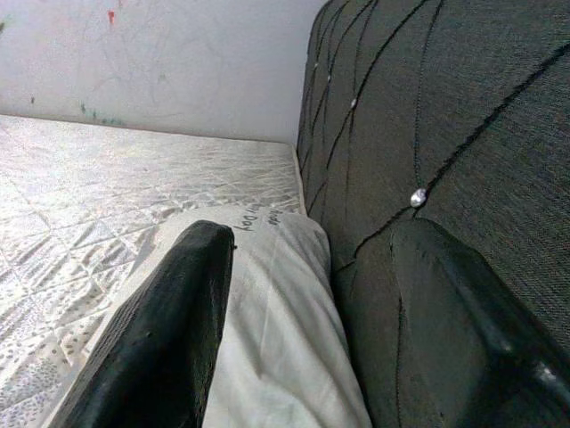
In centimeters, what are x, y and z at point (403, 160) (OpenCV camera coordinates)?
(11.5, -5.0, 35.4)

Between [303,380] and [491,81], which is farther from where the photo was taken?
[303,380]

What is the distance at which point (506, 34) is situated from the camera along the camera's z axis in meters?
0.226

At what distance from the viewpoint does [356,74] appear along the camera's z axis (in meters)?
0.569

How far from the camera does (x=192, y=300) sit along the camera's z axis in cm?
6.6

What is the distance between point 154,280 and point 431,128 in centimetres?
29.1

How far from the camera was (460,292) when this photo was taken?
6.7cm

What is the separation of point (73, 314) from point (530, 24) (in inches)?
26.42

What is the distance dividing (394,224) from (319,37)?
819 millimetres

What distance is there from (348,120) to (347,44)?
172 mm

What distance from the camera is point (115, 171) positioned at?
41.15 inches

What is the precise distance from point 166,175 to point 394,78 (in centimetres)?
80.4

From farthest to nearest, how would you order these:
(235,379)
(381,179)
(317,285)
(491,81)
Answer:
(317,285) → (381,179) → (235,379) → (491,81)

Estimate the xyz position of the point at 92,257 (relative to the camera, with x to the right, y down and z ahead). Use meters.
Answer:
(-0.378, 0.091, 0.710)

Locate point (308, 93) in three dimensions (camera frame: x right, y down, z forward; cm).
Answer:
(7.3, -36.4, 112.0)

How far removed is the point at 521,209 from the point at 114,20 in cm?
141.4

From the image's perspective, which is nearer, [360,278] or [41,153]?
[360,278]

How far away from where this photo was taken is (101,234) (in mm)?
776

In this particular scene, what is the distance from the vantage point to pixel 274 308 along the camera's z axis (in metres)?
0.412

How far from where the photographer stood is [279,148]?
1.343m

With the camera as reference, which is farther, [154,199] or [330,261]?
[154,199]

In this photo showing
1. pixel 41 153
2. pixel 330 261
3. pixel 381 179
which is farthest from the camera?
pixel 41 153

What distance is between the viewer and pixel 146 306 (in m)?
0.063
